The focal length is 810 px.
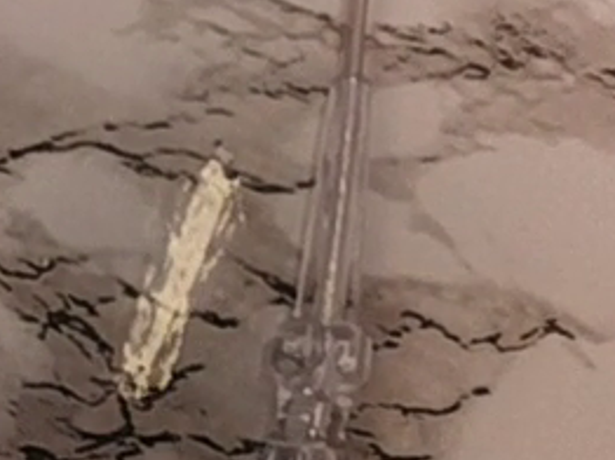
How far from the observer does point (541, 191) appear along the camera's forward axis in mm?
124

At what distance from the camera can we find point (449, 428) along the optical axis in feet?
0.363

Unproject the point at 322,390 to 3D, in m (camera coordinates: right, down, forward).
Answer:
(0.002, 0.021, 0.108)

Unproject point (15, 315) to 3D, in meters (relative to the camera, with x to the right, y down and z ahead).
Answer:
(-0.038, 0.011, 0.101)

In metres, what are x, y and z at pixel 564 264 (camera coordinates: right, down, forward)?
(0.040, 0.005, 0.122)

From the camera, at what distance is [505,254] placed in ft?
0.393

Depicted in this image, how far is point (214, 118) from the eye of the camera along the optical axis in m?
0.115

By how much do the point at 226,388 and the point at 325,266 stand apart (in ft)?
0.072

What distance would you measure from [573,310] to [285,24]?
62 mm

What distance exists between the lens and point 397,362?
11.1cm

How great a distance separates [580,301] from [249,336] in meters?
0.052

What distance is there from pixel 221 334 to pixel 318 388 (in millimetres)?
15

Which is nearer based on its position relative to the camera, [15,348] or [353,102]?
[15,348]

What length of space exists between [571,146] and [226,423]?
0.233 ft

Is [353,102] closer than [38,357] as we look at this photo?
No

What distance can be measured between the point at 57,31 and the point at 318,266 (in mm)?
51

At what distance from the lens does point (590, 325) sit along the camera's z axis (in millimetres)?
120

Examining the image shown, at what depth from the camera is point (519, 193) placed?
12.3 cm

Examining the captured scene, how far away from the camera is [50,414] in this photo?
0.323ft

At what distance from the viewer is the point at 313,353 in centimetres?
10.9
